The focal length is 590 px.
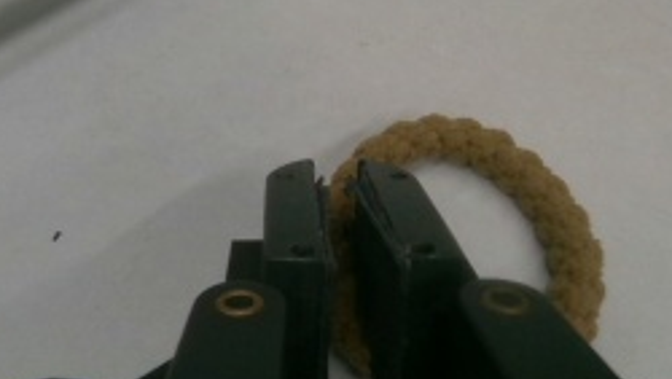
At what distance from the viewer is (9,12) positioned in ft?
0.406

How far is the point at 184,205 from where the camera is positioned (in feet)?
0.372

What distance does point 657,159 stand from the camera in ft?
0.449

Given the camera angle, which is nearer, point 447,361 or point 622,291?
point 447,361

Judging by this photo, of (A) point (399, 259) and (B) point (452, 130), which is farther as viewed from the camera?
(B) point (452, 130)

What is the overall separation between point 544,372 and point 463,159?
2.17 inches

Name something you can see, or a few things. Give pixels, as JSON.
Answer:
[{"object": "tan braided ring", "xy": [538, 192]}]

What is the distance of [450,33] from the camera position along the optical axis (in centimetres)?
14.2

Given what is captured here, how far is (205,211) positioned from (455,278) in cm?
5.6

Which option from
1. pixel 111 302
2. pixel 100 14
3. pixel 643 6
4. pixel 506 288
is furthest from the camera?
pixel 643 6

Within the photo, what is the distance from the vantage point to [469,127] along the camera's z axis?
0.355ft

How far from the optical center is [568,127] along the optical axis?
0.136 m

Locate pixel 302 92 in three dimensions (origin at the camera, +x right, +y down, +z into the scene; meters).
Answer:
(-0.008, -0.021, 0.128)

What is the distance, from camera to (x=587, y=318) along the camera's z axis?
104 mm

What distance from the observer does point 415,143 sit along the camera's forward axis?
106 mm

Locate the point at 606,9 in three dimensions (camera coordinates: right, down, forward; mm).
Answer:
(67, -45, 153)

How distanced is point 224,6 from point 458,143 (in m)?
0.065

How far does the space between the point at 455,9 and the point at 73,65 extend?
0.091 metres
